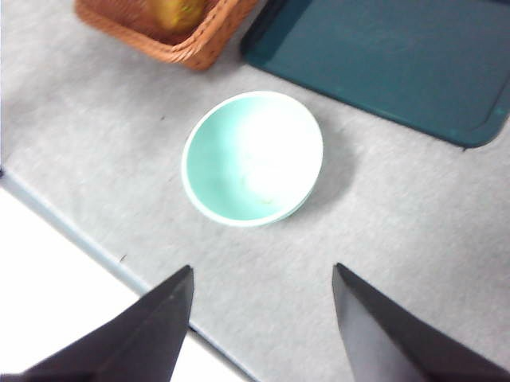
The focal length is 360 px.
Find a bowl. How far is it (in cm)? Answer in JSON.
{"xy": [252, 157], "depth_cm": 35.9}
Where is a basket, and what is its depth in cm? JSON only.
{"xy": [124, 19], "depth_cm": 45.0}
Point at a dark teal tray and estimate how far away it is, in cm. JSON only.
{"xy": [424, 64], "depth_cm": 33.9}
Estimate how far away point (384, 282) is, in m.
0.290
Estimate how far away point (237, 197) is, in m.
0.344
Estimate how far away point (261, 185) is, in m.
0.346
